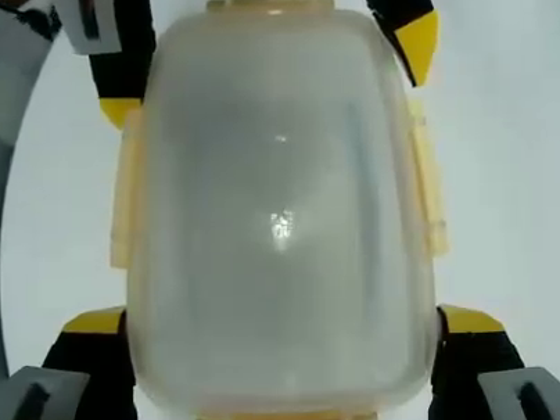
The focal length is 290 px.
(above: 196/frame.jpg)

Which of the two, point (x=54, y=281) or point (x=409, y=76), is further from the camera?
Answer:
The farther one is point (x=54, y=281).
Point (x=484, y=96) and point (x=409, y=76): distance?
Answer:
My estimate is 131 mm.
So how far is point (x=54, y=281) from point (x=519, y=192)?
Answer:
It's about 346 mm.
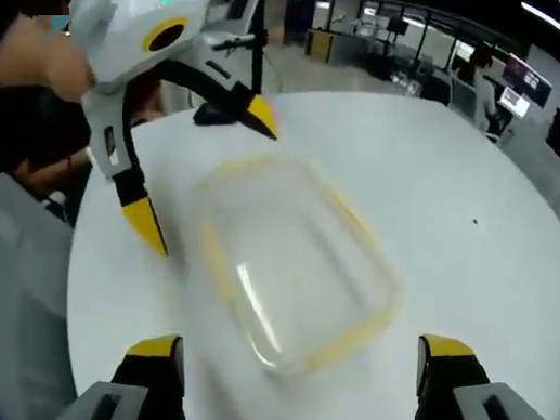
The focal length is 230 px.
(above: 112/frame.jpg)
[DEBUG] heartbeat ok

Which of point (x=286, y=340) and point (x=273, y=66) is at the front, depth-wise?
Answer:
point (x=286, y=340)
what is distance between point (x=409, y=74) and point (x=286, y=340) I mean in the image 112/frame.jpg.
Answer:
It's about 5437 mm.
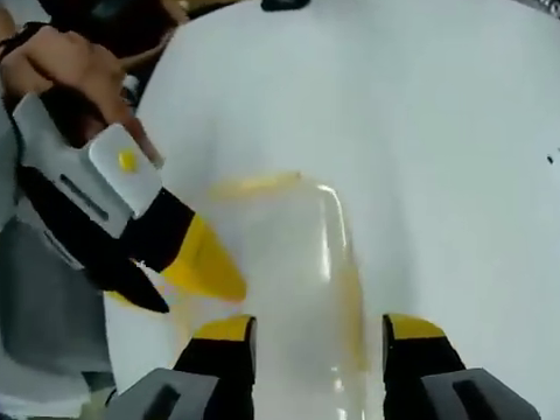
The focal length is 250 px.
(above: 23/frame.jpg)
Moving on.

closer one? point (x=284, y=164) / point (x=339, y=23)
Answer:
Point (x=284, y=164) is the nearer one.
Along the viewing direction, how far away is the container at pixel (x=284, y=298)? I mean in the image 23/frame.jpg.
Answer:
About 202 mm from the camera.
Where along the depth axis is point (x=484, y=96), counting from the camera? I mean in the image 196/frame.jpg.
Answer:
The depth is 186 mm.
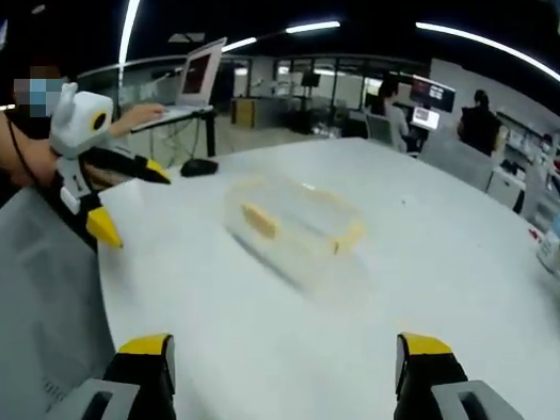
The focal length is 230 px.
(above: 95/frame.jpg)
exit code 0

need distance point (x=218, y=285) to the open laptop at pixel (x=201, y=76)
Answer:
Just about 730 mm.
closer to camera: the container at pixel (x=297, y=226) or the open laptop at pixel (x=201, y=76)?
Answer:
The container.
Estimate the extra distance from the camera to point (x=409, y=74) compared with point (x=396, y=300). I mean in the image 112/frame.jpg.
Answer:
3535 mm.
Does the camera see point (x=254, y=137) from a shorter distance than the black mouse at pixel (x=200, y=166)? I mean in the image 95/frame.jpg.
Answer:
no
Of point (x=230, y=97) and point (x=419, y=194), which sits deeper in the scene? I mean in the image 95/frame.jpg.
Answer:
That's point (x=230, y=97).
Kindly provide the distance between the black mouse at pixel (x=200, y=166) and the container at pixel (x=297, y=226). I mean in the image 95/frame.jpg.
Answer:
My estimate is 314 mm.
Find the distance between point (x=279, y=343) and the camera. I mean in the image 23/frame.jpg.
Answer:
Depth: 191 mm.
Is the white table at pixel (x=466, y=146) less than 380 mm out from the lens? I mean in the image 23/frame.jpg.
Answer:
yes
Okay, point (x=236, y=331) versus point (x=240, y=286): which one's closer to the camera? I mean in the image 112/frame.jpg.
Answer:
Point (x=236, y=331), I think.
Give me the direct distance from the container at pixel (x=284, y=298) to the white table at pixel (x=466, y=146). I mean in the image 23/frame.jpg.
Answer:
Roughly 231 mm.
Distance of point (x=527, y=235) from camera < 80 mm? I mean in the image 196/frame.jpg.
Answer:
no
